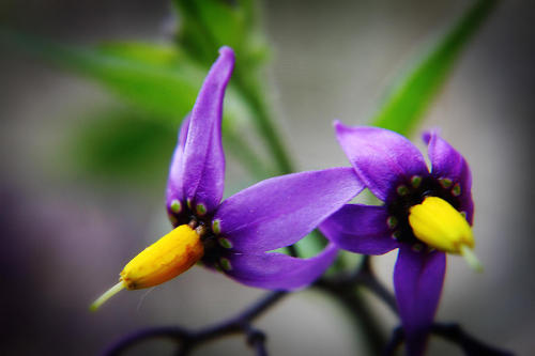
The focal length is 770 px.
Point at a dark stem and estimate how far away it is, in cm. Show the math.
Pixel: (207, 331)
Edges: (104, 353), (286, 293)
Size in the image = sqrt((286 - 104)^2 + (353 - 293)^2) = 192 px
Physical size: about 1.3 cm
Depth = focal length * physical size / size in the image = 770 * 1.3 / 192 = 5.2 cm
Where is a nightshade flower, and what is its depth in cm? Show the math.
Pixel: (238, 214)
Edges: (167, 205), (355, 195)
Size in the image = sqrt((355 - 167)^2 + (205 - 195)^2) = 188 px
Physical size: about 1.1 cm
Depth = focal length * physical size / size in the image = 770 * 1.1 / 188 = 4.5 cm
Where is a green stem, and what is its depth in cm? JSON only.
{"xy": [264, 122], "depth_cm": 6.4}
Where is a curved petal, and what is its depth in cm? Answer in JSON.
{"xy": [208, 137], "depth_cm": 4.3}
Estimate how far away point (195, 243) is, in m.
0.045
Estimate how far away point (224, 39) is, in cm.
6.1
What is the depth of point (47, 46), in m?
0.065
